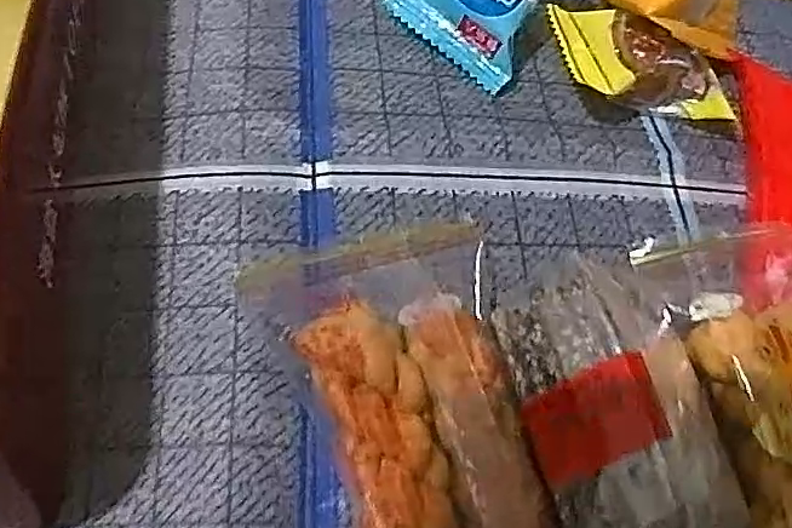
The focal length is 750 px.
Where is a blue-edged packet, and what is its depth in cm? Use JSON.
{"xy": [471, 10], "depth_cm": 19.5}
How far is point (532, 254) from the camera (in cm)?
18.4
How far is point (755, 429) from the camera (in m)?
0.146
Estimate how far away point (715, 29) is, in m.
0.202
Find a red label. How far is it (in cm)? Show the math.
Location: (606, 409)
Opposite edges: (573, 376), (614, 460)
Size in the image = sqrt((614 - 573)^2 + (460 - 376)^2) = 93 px
Actual size ≈ 1.9 cm
Distance from the camera = focal length * actual size / size in the image = 750 * 1.9 / 93 = 15.3 cm
